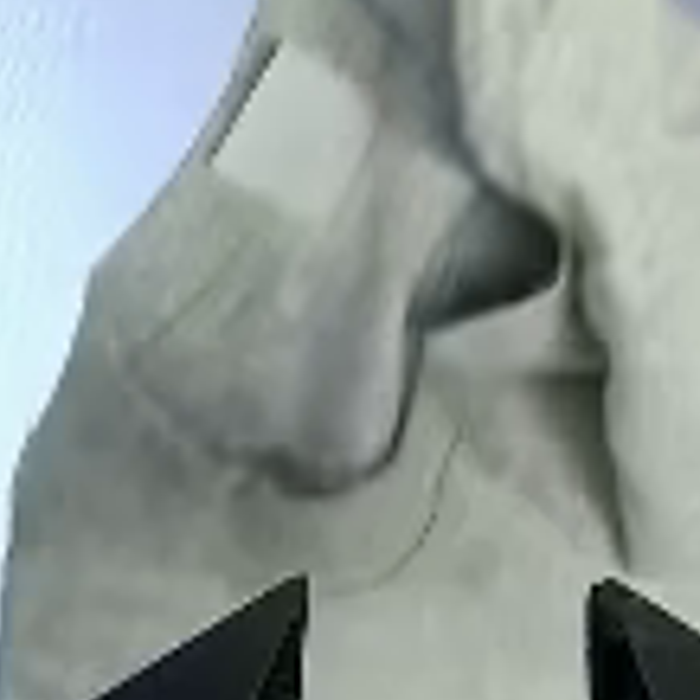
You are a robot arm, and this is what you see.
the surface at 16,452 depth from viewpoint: 31.0cm
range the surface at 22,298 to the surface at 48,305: 0.5cm
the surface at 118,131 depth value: 31.5cm
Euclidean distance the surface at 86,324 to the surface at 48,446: 2.5cm
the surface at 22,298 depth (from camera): 30.7cm
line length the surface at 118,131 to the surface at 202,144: 1.7cm
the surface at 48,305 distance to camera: 31.0cm
